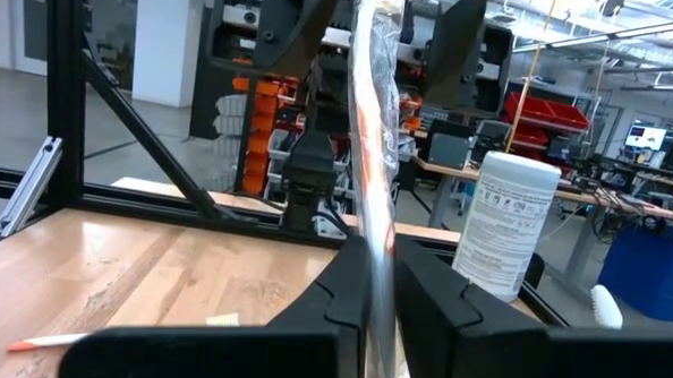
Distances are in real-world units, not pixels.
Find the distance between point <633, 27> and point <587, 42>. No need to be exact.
about 0.5m
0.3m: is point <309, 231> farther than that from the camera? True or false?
true
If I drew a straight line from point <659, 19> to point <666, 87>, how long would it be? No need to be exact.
about 0.9m
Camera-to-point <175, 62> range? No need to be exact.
about 4.8m
